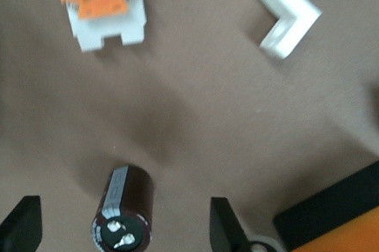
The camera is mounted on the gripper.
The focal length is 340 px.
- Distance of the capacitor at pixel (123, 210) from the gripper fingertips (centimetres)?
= 1
